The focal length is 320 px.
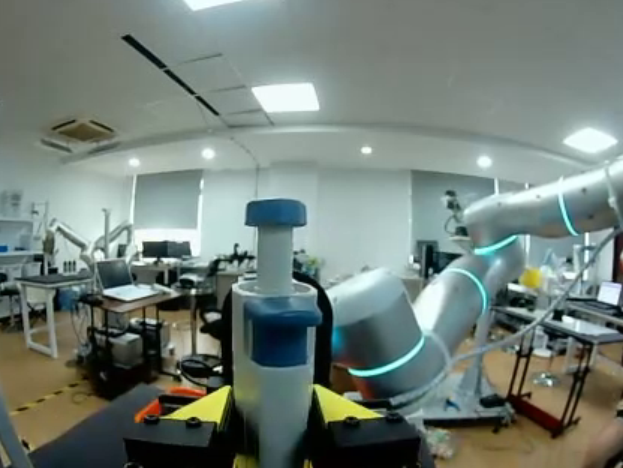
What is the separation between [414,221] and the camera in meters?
5.28

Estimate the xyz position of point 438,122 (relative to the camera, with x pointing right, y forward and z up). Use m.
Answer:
(1.504, 3.377, 1.326)

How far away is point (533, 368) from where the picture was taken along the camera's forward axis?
2622 mm

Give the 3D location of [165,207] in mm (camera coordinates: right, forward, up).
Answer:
(-2808, 5710, 561)

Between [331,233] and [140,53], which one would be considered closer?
[140,53]

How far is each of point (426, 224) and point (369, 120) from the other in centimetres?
240.3

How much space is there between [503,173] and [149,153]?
5748 millimetres

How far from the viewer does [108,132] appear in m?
3.45

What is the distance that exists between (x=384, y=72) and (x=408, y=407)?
271.8 centimetres

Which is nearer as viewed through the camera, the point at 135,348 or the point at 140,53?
the point at 140,53

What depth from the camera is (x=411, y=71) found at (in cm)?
236.8

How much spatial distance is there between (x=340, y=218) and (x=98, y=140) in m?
4.00

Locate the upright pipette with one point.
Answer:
(271,330)

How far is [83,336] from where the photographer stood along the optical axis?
2.60 metres

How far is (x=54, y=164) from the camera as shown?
388.9cm

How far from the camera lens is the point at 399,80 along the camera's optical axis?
256.7 cm

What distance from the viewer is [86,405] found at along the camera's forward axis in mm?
1502

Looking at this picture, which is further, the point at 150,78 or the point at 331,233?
the point at 331,233
